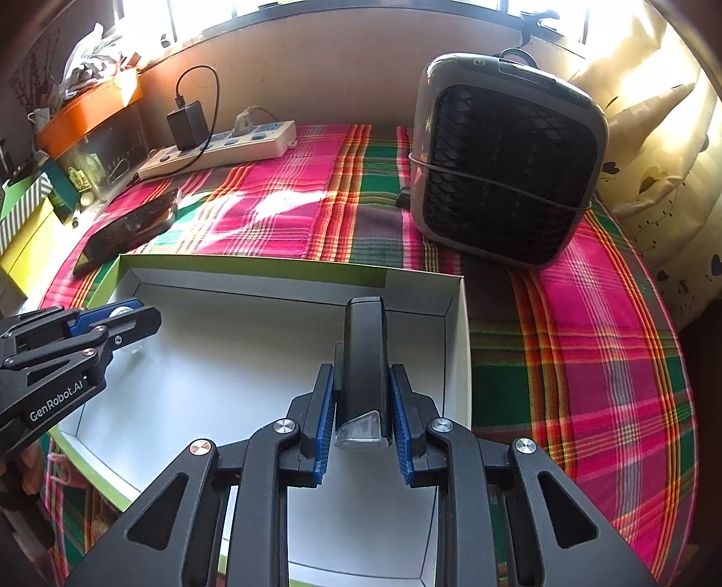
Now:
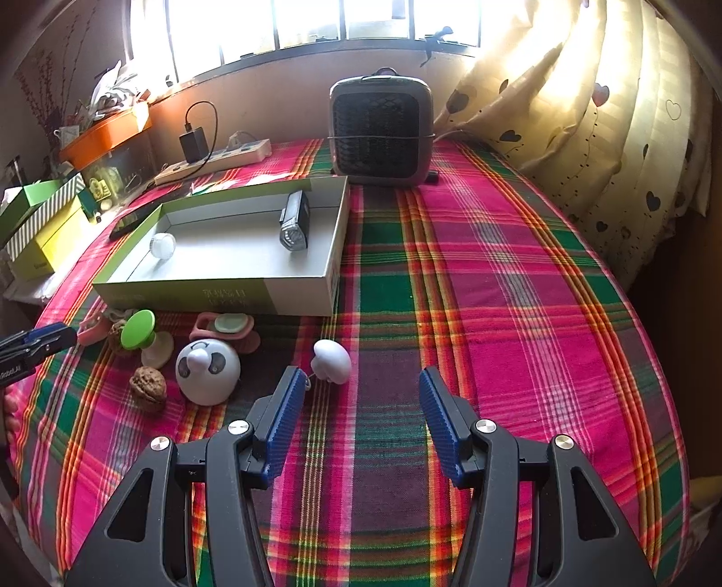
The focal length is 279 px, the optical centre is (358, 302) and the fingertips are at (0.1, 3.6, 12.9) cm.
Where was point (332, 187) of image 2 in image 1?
[427, 287]
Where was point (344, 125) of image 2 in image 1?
[453, 148]
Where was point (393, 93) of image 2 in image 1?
[557, 113]
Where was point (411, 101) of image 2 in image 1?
[585, 139]
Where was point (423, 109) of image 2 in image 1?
[598, 159]
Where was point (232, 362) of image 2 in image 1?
out of view
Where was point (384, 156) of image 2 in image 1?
[509, 223]
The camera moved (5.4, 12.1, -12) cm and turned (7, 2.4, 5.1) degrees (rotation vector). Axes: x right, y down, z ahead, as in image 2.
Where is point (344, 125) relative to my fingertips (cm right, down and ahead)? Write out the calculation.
Same point in image 1: (453, 148)
Lens distortion: too large to triangulate
Estimated depth ≈ 25.8 cm
Right of the camera ≈ -1.6 cm
Down from the camera ≈ -19.2 cm
Offset = (right, down, depth) − fingertips = (-1.6, -19.2, 25.8) − (0.1, 3.6, 12.9) = (-1.7, -22.8, 12.9) cm
Between the fingers? no
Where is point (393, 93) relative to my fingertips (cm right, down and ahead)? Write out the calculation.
Same point in image 1: (557, 113)
Lens distortion: too large to triangulate
Estimated depth ≈ 22.0 cm
Right of the camera ≈ 3.5 cm
Down from the camera ≈ -21.1 cm
Offset = (right, down, depth) − fingertips = (3.5, -21.1, 22.0) − (0.1, 3.6, 12.9) = (3.4, -24.7, 9.1) cm
Between the fingers? no
